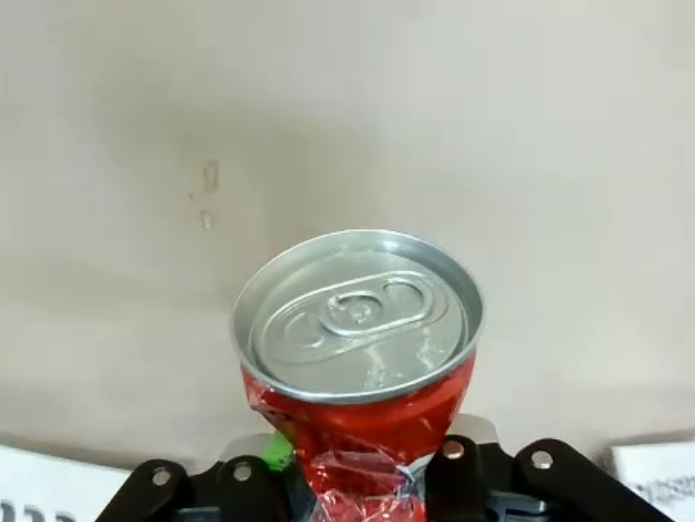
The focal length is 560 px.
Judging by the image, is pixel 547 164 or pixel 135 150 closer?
pixel 135 150

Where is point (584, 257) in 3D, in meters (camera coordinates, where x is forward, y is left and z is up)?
(0.223, -0.101, 0.001)

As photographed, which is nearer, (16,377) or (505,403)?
(16,377)

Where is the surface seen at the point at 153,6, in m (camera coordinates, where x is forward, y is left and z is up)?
(0.137, 0.054, 0.070)

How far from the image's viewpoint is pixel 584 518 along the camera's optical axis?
0.085 m

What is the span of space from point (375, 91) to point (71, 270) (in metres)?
0.118

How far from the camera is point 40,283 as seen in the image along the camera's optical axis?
0.570 feet

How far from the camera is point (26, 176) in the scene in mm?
154

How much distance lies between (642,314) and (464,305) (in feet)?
0.603

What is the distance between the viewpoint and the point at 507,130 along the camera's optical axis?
182 mm

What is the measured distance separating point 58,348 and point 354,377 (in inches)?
5.46

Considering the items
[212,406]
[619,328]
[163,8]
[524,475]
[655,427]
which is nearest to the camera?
[524,475]

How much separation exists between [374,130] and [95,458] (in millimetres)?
186

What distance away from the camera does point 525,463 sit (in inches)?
3.93

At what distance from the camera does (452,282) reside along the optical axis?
0.122m

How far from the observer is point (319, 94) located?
0.530ft

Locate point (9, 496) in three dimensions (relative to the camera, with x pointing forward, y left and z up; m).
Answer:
(0.185, 0.139, -0.098)

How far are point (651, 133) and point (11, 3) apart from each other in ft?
0.752

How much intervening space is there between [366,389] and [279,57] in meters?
0.100

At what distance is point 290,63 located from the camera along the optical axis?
0.507 ft

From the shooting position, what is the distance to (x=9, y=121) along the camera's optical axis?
143 mm

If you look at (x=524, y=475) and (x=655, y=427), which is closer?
(x=524, y=475)

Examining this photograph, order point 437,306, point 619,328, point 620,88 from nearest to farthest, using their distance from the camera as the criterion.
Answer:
point 437,306, point 620,88, point 619,328
